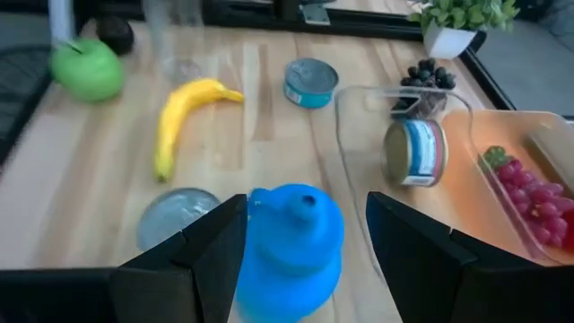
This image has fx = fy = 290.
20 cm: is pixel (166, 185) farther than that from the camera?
yes
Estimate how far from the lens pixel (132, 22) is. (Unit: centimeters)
About 53.2 cm from the camera.
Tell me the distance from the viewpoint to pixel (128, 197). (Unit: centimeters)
33.1 cm.
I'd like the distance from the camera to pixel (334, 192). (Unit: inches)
Roughly 14.6 in.
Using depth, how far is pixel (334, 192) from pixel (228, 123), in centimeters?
They're about 17.7 cm apart.
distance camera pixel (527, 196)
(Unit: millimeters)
It's roughly 360 mm from the lens.
